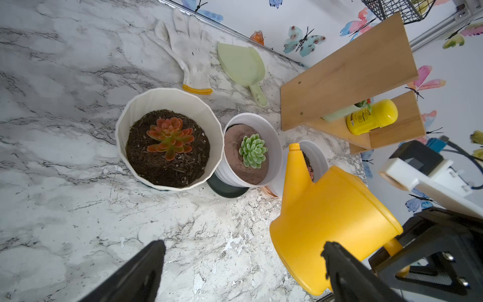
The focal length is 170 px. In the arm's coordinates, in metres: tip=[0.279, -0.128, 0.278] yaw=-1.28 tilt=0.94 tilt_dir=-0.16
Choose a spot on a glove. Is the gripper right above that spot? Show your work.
Glove: pixel (189, 49)
Going straight down, the gripper lands at: (170, 228)
Error right in the picture ≈ -0.012 m (measured in the arm's xy plane; from this camera angle, the point appears right of the landing spot)
Error up in the picture ≈ 0.377 m
Picture right, in the arm's axes = (cos(yaw), sin(yaw)) = (cos(-1.28), sin(-1.28)) = (0.287, -0.958)
Picture up, in the arm's axes = (-sin(yaw), cos(yaw)) = (0.958, 0.287)
Move = error right · picture right + error up · picture up = -0.012 · (0.287, -0.958) + 0.377 · (0.958, 0.287) = (0.358, 0.120) m
Target = tip + move = (0.279, -0.128) + (0.358, 0.120) = (0.637, -0.008) m
Length of the move = √(0.358² + 0.120²) = 0.378 m
Lined up (within 0.02 m)? 0.378 ≥ 0.02, so no
